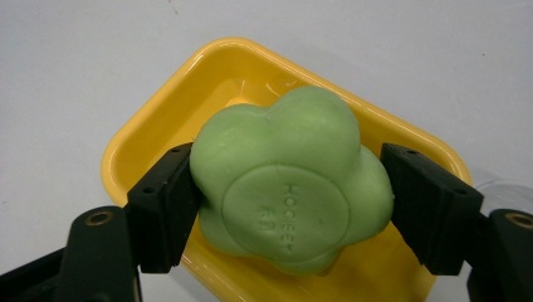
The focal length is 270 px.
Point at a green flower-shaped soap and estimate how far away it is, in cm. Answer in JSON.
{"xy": [291, 180], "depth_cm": 6.8}
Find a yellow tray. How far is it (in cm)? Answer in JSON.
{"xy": [234, 72], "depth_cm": 14.1}
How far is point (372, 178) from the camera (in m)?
0.072
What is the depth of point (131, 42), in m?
0.188
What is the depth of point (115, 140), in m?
0.116
